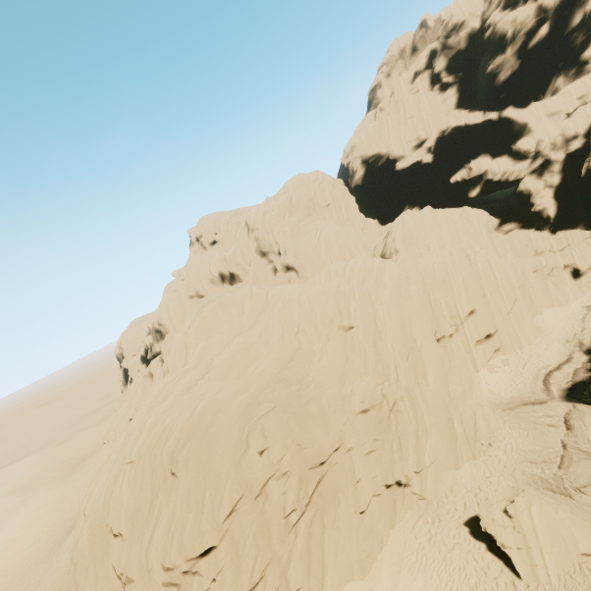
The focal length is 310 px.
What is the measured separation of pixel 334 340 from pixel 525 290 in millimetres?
21291

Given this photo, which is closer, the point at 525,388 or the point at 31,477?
the point at 525,388

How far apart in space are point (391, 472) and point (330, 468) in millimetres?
3983

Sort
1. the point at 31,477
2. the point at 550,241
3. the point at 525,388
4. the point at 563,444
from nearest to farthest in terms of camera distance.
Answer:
the point at 563,444, the point at 525,388, the point at 550,241, the point at 31,477

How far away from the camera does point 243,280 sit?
44.8 m

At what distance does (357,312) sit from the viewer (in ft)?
86.2

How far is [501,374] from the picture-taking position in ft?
85.5

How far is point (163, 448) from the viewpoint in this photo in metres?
16.0

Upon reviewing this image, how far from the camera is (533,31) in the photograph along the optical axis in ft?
115

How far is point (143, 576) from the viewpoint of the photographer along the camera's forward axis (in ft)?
44.9

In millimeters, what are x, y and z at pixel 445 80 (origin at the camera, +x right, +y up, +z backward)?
(21466, 30872, -45501)

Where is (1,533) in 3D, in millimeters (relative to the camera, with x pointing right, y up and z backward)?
(-27906, -22615, -29706)

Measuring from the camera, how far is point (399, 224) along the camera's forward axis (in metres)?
39.4

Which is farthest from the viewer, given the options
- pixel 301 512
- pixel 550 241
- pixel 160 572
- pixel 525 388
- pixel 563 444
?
pixel 550 241

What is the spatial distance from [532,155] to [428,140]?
14.0 m

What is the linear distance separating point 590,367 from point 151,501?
30.6m

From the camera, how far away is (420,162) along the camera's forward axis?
46787 millimetres

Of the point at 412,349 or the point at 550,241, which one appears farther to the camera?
the point at 550,241

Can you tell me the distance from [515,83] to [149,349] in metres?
58.9

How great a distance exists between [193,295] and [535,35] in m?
50.1

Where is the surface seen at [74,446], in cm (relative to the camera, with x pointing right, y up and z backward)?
(-3465, -2362, -4912)

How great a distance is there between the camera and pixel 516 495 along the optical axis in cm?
1632

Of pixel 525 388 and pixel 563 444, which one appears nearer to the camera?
pixel 563 444
